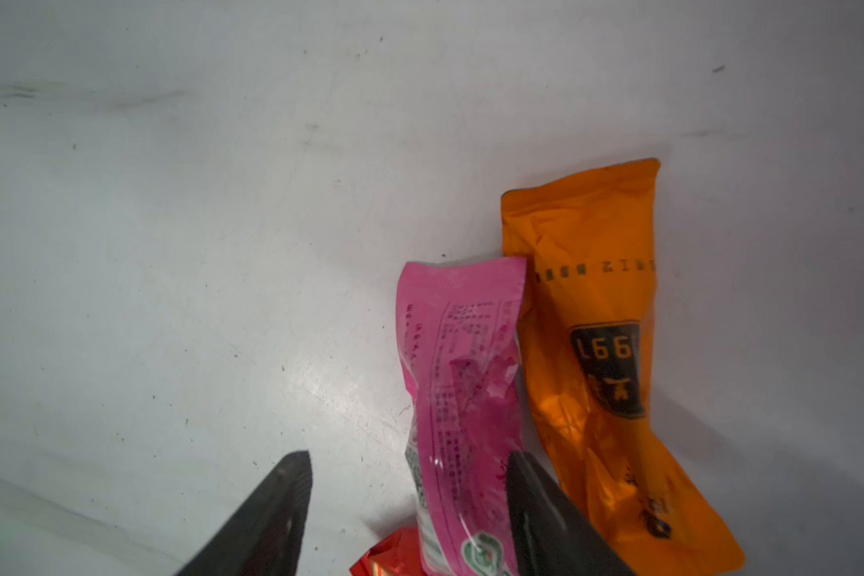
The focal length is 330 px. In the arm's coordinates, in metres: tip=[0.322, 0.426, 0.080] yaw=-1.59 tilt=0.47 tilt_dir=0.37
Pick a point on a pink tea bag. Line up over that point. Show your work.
Pink tea bag: pixel (480, 354)
Where the gripper would land: (414, 468)
Offset right in the picture ≈ 0.018 m
Offset up in the picture ≈ 0.029 m
Picture right, in the arm's axes = (cos(yaw), sin(yaw)) = (cos(-1.59), sin(-1.59)) = (-0.019, -1.000)
Picture up, in the arm's axes = (-sin(yaw), cos(yaw)) = (1.000, -0.019)
Move = offset right × picture right + offset up × picture up = 0.018 × (-0.019, -1.000) + 0.029 × (1.000, -0.019) = (0.029, -0.019) m
Target = tip + move = (0.322, 0.426) + (0.029, -0.019) = (0.351, 0.407) m
Distance to move = √(0.029² + (-0.019)²) = 0.035 m
Lined up before moving (within 0.02 m)? 0.035 ≥ 0.02, so no
